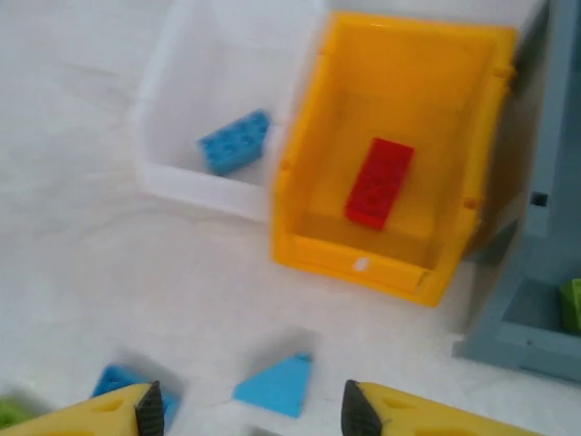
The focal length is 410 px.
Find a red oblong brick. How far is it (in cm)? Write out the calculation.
Pixel: (380, 184)
Opposite edges: (360, 225), (395, 144)
Apparent size = sqrt((395 - 360)^2 + (225 - 144)^2) = 88 px
Physical size: about 6.8 cm
Depth = focal length * physical size / apparent size = 410 * 6.8 / 88 = 31.7 cm
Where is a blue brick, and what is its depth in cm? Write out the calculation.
Pixel: (234, 141)
Opposite edges: (229, 123), (249, 164)
Apparent size = sqrt((249 - 229)^2 + (164 - 123)^2) = 46 px
Physical size: about 3.9 cm
Depth = focal length * physical size / apparent size = 410 * 3.9 / 46 = 34.8 cm
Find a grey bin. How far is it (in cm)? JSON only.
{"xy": [509, 336], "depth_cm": 22.5}
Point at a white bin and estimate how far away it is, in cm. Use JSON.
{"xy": [199, 187], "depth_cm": 32.2}
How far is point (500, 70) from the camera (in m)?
0.252
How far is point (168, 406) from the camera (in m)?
0.311
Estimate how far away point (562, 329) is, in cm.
27.2
